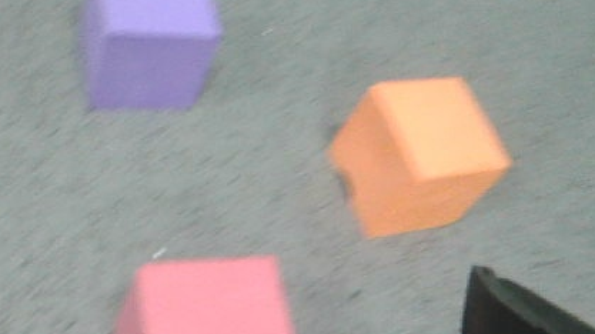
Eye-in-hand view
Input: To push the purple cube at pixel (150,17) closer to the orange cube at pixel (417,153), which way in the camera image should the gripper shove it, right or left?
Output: right
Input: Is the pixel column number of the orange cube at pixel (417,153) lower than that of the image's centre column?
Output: no
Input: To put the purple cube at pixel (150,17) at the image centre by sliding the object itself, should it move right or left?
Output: right
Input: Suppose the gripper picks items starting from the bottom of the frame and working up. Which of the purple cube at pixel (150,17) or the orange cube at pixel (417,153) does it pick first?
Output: the orange cube
